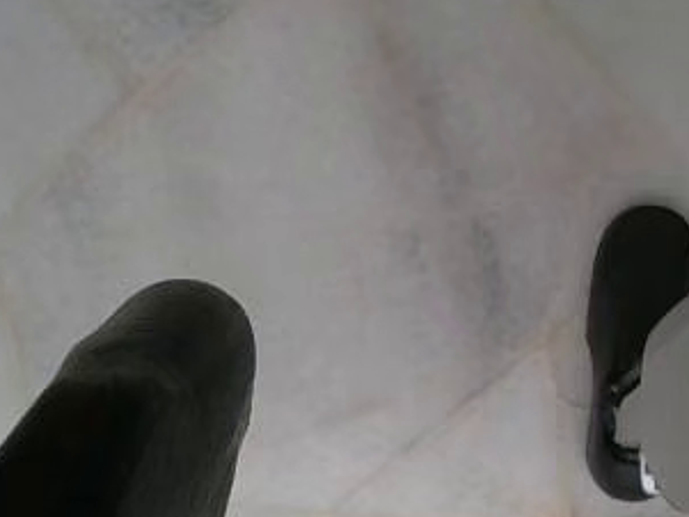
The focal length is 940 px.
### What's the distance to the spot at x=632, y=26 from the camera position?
It's roughly 0.560 meters from the lens.

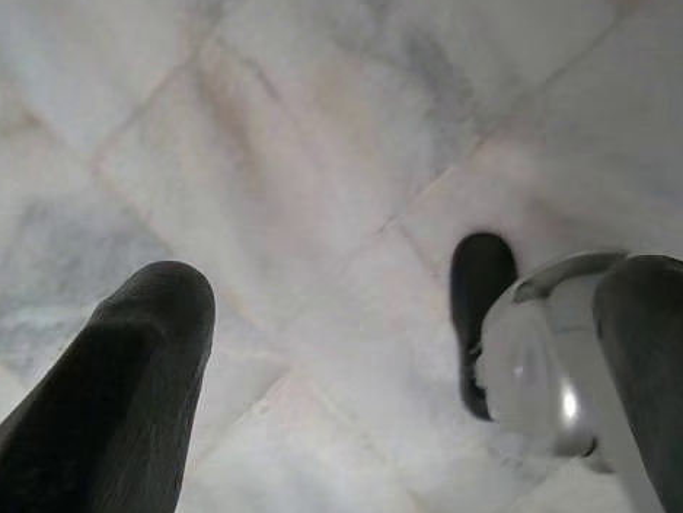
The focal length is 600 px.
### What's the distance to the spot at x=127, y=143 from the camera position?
It's roughly 0.630 meters from the lens.

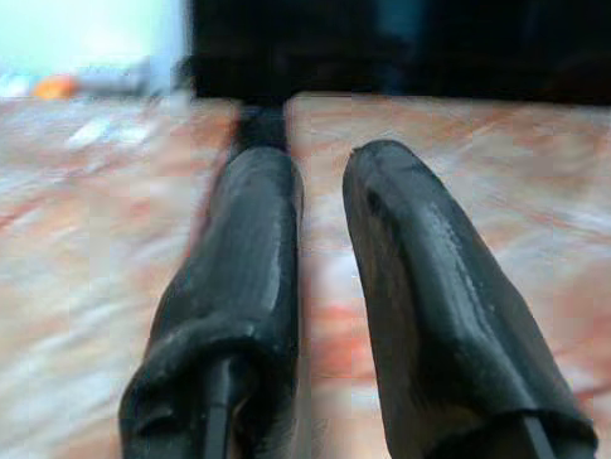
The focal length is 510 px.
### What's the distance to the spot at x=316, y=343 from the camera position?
It's roughly 0.299 meters from the lens.

